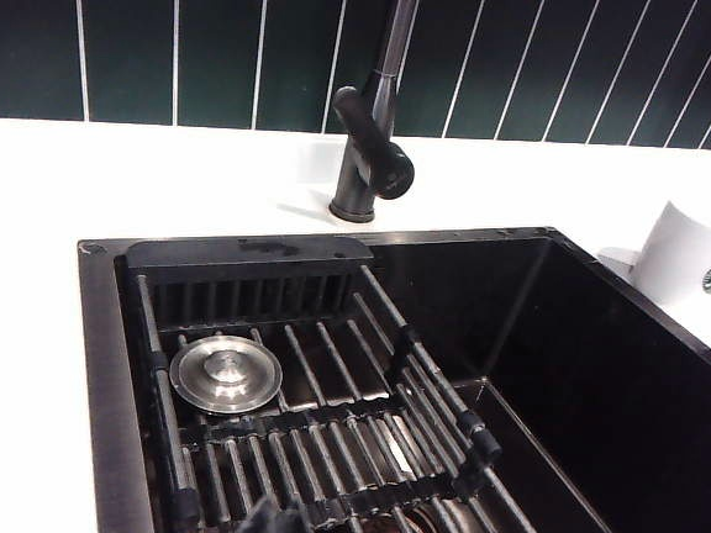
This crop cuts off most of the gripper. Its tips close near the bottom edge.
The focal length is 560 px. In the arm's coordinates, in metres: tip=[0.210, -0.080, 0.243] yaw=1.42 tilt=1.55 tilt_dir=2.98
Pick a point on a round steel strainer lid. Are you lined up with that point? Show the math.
Round steel strainer lid: at (225, 374)
Spot straight below the gripper: below the picture
Offset right in the picture ≈ -0.051 m
Offset up in the picture ≈ 0.275 m
Picture right, in the arm's axes = (cos(yaw), sin(yaw)) = (cos(1.42), sin(1.42)) = (0.150, 0.989)
Picture up, in the arm's axes = (-sin(yaw), cos(yaw)) = (-0.989, 0.150)
Move = offset right · picture right + offset up · picture up = -0.051 · (0.150, 0.989) + 0.275 · (-0.989, 0.150) = (-0.280, -0.009) m
New position = tip + move = (0.210, -0.080) + (-0.280, -0.009) = (-0.070, -0.089) m
Distance to move = √((-0.280)² + (-0.009)²) = 0.280 m
Lined up (within 0.02 m)? 0.280 ≥ 0.02, so no
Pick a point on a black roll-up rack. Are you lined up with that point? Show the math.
Black roll-up rack: at (315, 432)
Spot straight below the gripper: below the picture
Offset right in the picture ≈ 0.022 m
Offset up in the picture ≈ 0.248 m
Picture right, in the arm's axes = (cos(yaw), sin(yaw)) = (cos(1.42), sin(1.42)) = (0.150, 0.989)
Picture up, in the arm's axes = (-sin(yaw), cos(yaw)) = (-0.989, 0.150)
Move = offset right · picture right + offset up · picture up = 0.022 · (0.150, 0.989) + 0.248 · (-0.989, 0.150) = (-0.242, 0.059) m
New position = tip + move = (0.210, -0.080) + (-0.242, 0.059) = (-0.032, -0.021) m
Distance to move = √((-0.242)² + 0.059²) = 0.249 m
Lined up (within 0.02 m)? 0.249 ≥ 0.02, so no
